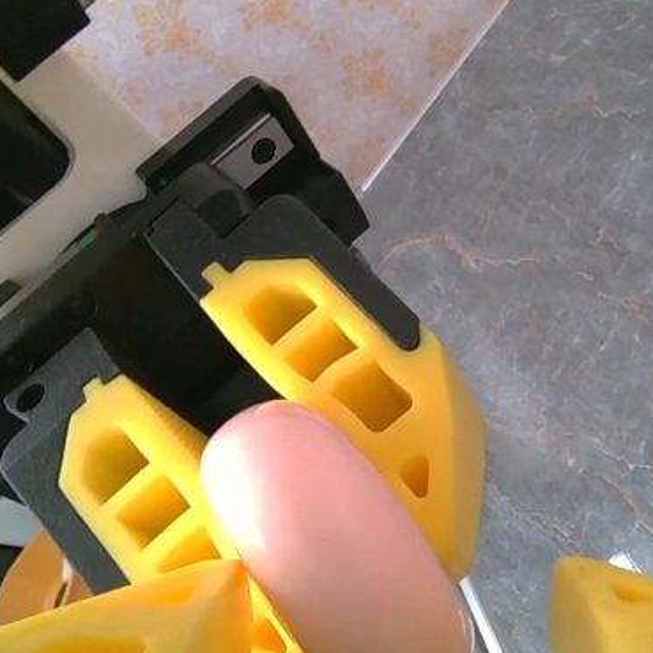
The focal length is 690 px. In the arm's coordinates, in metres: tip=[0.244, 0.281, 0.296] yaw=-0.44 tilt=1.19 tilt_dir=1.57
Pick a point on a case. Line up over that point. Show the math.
Case: at (331, 556)
Going straight down, the gripper lands at: (402, 588)
Offset right in the picture: about 0.001 m
Offset up in the picture: about 0.002 m
Picture right, in the arm's axes = (cos(yaw), sin(yaw)) = (cos(-0.44), sin(-0.44)) = (0.905, -0.426)
Picture up, in the arm's axes = (-sin(yaw), cos(yaw)) = (0.426, 0.905)
Move = offset right * picture right + offset up * picture up = 0.001 * (0.905, -0.426) + 0.002 * (0.426, 0.905) = (0.002, 0.001) m
Target = tip + move = (0.244, 0.281) + (0.002, 0.001) = (0.246, 0.282) m
Length of the move = sqrt(0.002^2 + 0.001^2) = 0.002 m
Lined up already (within 0.02 m)? 0.002 < 0.02, so yes
